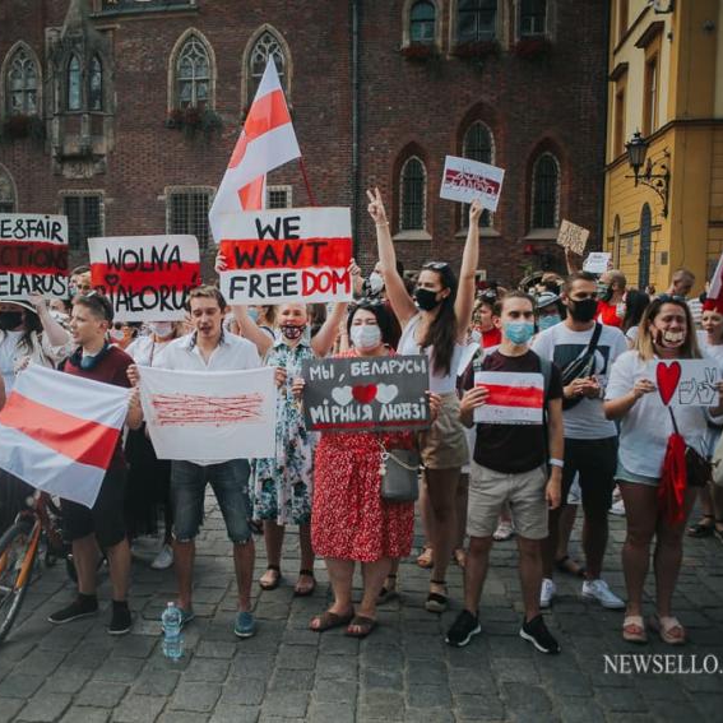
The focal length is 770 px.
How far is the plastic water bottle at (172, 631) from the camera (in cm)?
450.4
